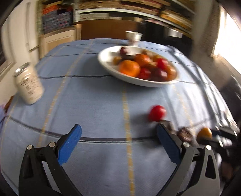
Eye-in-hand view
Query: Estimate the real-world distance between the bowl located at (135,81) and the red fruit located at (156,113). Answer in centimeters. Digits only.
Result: 8.0
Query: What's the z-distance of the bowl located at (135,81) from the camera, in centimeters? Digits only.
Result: 19.2
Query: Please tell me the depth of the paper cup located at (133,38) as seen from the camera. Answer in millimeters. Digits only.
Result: 412
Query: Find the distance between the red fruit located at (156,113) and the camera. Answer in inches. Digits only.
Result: 6.0
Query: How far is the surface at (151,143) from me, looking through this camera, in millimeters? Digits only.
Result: 138
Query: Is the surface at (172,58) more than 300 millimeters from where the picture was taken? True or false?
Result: True.
